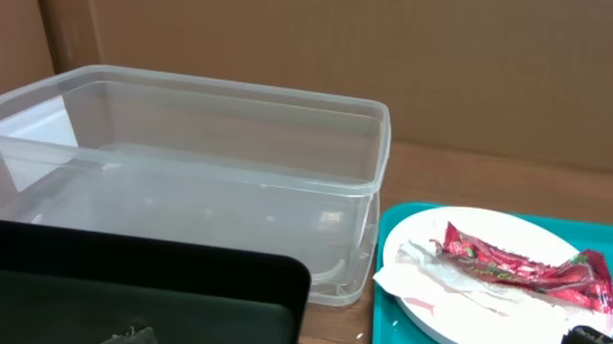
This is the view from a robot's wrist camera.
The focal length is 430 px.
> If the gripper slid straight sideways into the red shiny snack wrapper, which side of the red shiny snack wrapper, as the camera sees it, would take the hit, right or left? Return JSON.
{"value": "left"}
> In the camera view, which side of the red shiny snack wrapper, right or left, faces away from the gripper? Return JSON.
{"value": "right"}
